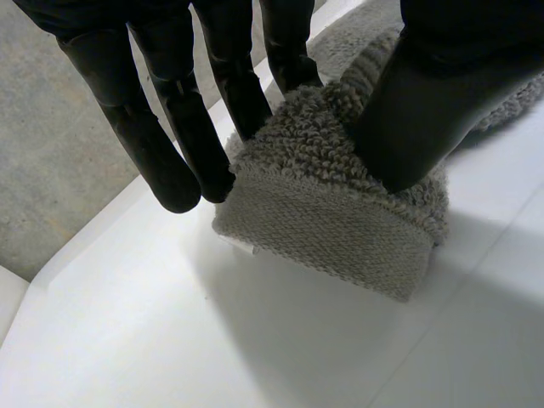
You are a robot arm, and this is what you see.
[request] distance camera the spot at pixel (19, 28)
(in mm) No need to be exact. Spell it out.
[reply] Four hundred forty-nine millimetres.
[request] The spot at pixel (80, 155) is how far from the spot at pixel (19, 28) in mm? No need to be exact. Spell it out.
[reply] One hundred eighty-one millimetres.
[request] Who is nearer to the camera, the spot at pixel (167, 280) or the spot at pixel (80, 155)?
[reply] The spot at pixel (167, 280).
